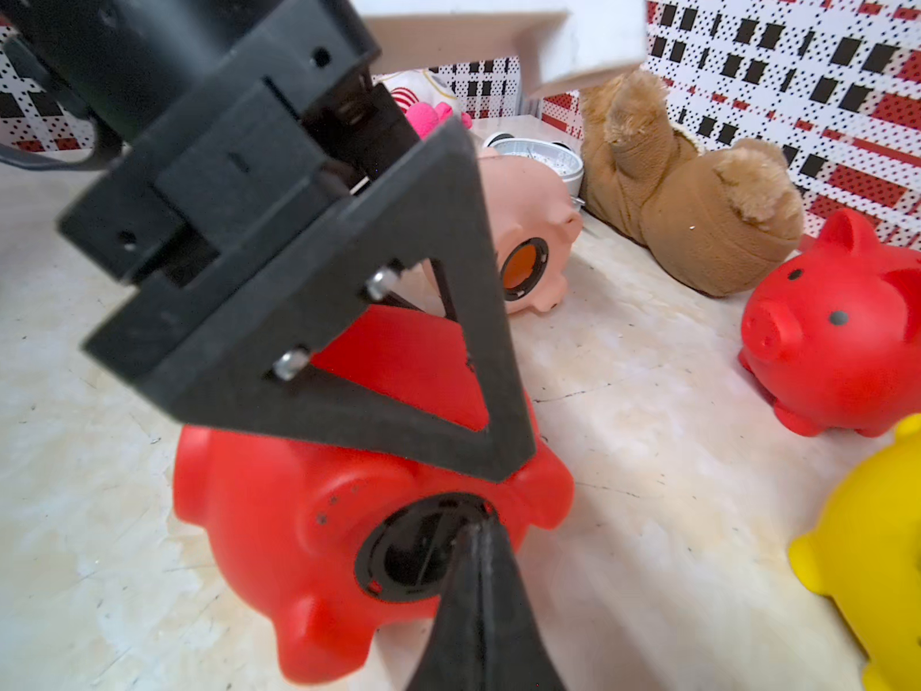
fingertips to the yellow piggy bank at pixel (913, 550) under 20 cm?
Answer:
Yes
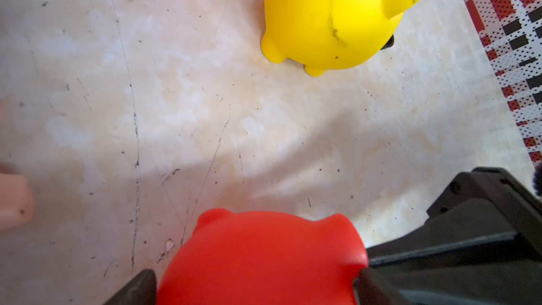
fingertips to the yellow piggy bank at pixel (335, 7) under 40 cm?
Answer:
Yes
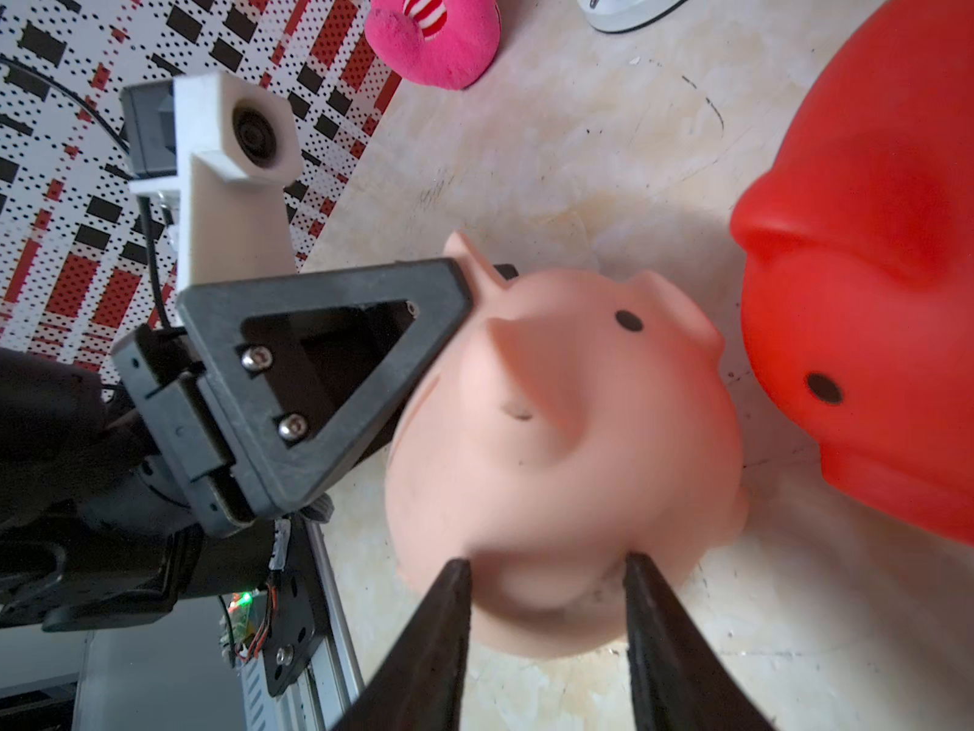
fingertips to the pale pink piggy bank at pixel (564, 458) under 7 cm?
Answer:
Yes
